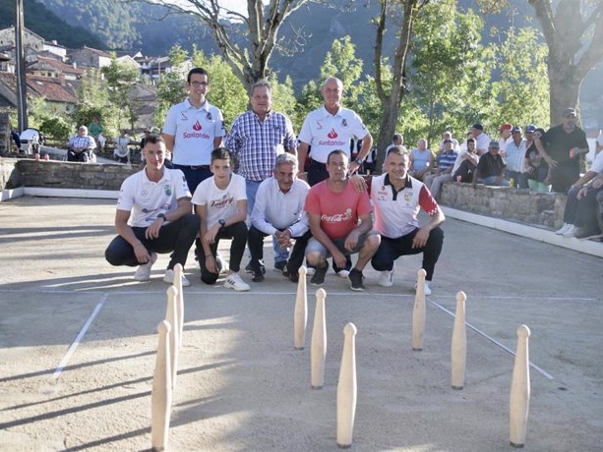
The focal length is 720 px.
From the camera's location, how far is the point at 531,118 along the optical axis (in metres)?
43.7

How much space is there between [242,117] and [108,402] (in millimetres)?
4860

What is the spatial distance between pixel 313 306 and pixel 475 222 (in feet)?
30.2

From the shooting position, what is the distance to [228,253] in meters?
9.73

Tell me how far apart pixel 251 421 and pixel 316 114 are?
5.45m

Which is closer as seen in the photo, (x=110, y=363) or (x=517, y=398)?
(x=517, y=398)

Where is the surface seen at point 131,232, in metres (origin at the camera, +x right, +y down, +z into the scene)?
(-1.71, 0.06, 7.26)

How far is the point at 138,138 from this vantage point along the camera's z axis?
75.9m

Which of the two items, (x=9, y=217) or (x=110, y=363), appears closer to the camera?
(x=110, y=363)

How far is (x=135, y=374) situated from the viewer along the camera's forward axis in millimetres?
4624

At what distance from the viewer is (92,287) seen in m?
7.21

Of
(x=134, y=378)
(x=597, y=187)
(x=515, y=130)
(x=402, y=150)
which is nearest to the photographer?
(x=134, y=378)

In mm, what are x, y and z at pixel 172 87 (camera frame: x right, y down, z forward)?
(-12301, -13195, 68827)

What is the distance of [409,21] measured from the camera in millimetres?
21683

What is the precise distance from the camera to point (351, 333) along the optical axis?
3.56 m

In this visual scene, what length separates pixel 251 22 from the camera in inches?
724

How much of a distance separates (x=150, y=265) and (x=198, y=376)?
3.24 meters

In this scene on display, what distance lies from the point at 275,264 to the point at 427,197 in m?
1.97

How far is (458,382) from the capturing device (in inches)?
180

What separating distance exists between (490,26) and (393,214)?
18561mm

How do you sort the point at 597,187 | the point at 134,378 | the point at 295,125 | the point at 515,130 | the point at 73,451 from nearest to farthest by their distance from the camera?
the point at 73,451, the point at 134,378, the point at 597,187, the point at 515,130, the point at 295,125

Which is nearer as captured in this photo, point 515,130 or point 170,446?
point 170,446

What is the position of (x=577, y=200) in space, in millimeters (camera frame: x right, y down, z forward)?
(4240, -385, 11021)
